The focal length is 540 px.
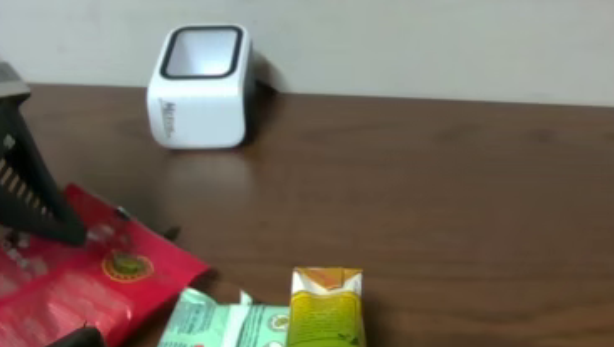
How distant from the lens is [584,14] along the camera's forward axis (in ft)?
1.69

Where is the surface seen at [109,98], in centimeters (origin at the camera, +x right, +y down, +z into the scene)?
(-22.5, -8.7, 65.9)

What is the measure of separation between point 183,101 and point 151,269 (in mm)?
206

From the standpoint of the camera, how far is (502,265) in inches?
14.01

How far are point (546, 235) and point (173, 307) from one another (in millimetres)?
260

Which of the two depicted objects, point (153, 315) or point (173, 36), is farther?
point (173, 36)

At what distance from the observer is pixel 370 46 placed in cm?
58.8

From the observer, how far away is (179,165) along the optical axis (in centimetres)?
50.9

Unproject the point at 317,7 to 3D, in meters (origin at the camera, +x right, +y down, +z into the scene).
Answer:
(0.012, -0.176, 0.580)

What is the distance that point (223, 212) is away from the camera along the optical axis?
0.44m

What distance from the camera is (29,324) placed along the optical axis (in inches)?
11.72

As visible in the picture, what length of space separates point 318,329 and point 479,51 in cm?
41.2

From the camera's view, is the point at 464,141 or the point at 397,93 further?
the point at 397,93

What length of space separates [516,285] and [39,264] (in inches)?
11.22

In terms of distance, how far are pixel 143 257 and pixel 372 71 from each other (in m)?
0.35

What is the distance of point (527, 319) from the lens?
0.32m

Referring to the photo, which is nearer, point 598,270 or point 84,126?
point 598,270

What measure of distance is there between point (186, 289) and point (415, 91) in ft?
1.21

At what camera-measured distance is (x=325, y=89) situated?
628 millimetres

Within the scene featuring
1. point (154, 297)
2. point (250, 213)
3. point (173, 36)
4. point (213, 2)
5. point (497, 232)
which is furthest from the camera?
point (213, 2)

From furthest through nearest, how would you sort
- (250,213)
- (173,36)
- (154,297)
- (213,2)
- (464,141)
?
(213,2)
(173,36)
(464,141)
(250,213)
(154,297)

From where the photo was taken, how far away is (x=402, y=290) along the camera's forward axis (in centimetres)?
34.6

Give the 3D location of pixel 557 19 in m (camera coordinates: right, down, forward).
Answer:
(0.255, -0.157, 0.524)
